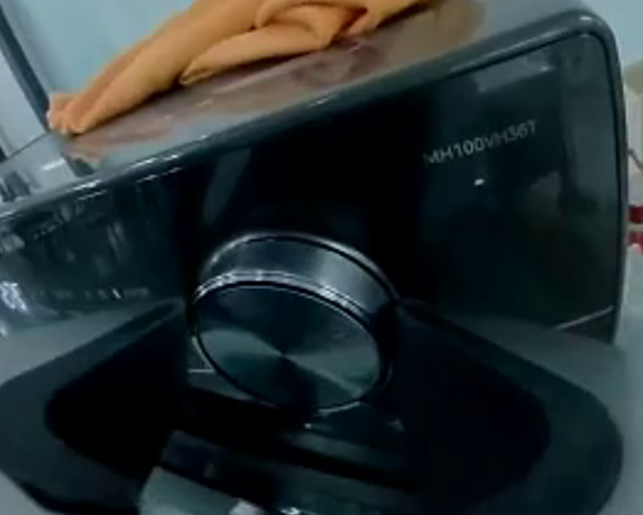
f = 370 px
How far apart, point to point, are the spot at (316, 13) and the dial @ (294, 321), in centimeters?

around 10.8 cm

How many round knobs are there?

One

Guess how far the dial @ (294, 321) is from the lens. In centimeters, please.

around 10.6 cm

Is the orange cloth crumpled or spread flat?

Crumpled

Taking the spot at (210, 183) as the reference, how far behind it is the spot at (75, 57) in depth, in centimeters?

around 115.6 cm

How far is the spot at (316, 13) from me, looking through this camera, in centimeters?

around 11.8 cm

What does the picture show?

A dark appliance, likely a washing machine or dryer, with a round knob on its front panel and an orange cloth lying on top.

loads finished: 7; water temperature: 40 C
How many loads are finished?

7 loads are finished.

